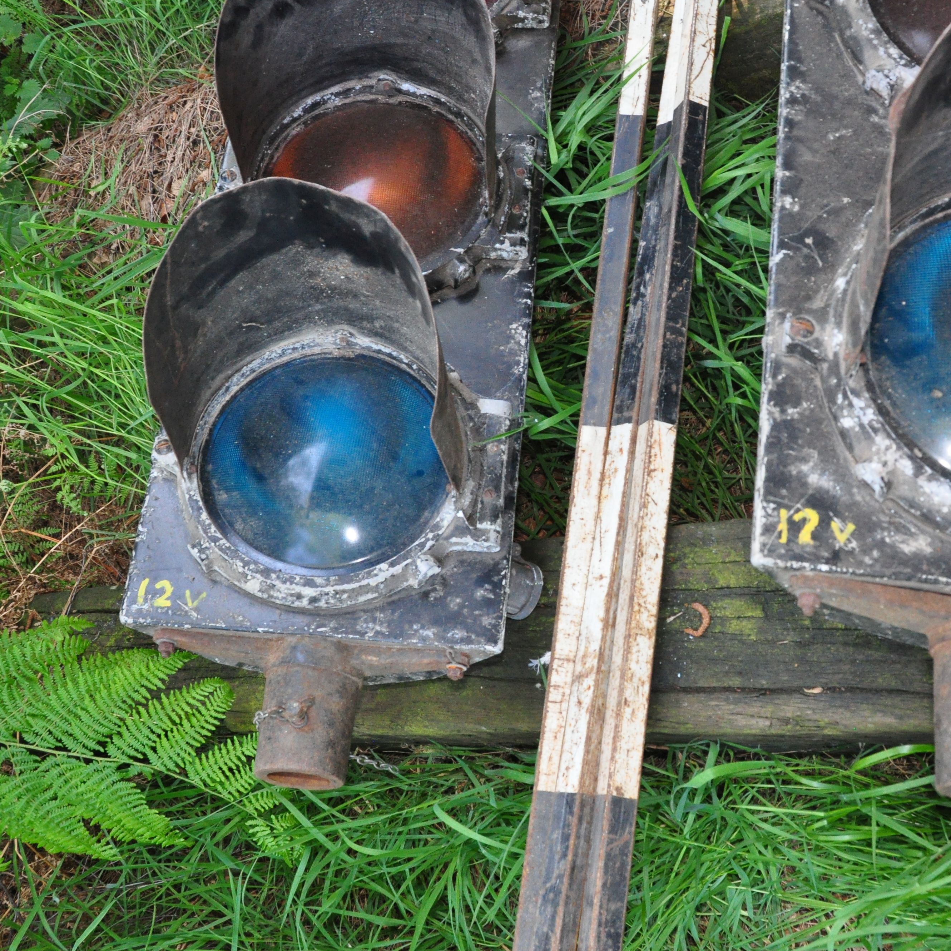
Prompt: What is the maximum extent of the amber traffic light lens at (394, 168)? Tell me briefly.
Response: Judging from the image, the amber traffic light lens at (394, 168) is about 16.2 cm long.

